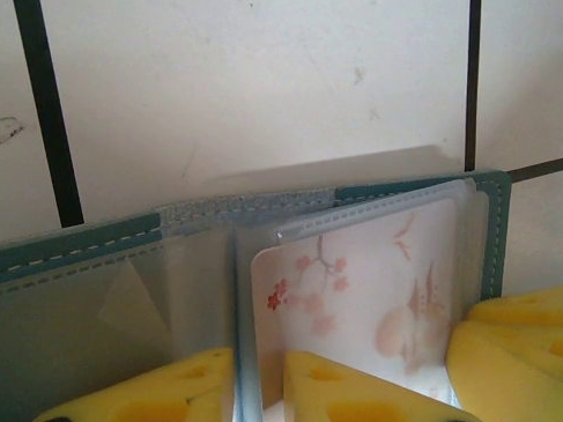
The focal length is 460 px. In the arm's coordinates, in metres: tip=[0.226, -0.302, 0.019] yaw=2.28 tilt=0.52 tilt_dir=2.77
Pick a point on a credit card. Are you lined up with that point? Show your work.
Credit card: at (369, 295)
Going straight down, the gripper lands at: (259, 371)
Offset right in the picture ≈ 0.027 m
Offset up in the picture ≈ 0.012 m
Picture right, in the arm's axes = (cos(yaw), sin(yaw)) = (cos(2.28), sin(2.28)) = (-0.651, 0.759)
Picture up, in the arm's axes = (-sin(yaw), cos(yaw)) = (-0.759, -0.651)
Move = offset right * picture right + offset up * picture up = 0.027 * (-0.651, 0.759) + 0.012 * (-0.759, -0.651) = (-0.027, 0.013) m
New position = tip + move = (0.226, -0.302) + (-0.027, 0.013) = (0.199, -0.289) m
Distance to move = sqrt((-0.027)^2 + 0.013^2) = 0.030 m
Lined up (within 0.02 m)? 0.030 >= 0.02, so no
